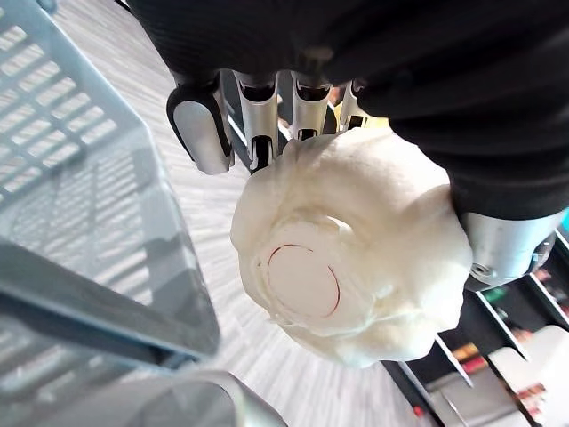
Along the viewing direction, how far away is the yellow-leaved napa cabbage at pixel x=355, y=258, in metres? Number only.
0.088
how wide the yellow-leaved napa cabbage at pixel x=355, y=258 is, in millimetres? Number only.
83
